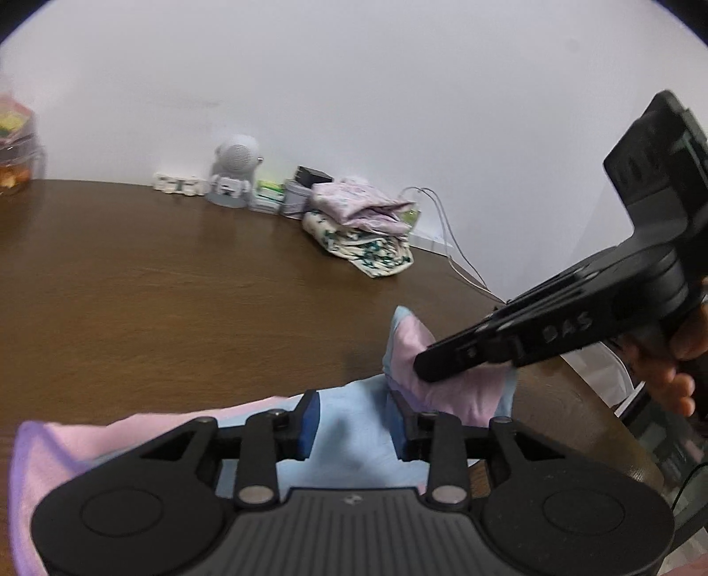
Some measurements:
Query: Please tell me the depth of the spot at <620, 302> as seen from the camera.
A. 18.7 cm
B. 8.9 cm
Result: B
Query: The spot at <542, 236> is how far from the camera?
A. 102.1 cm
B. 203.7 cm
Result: A
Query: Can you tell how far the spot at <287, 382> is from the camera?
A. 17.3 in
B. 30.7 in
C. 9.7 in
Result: C
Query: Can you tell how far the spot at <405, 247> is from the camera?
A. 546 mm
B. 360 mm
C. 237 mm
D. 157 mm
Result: A
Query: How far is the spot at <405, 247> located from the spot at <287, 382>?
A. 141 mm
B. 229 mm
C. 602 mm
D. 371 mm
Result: D
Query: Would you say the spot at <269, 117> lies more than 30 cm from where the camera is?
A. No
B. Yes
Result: B
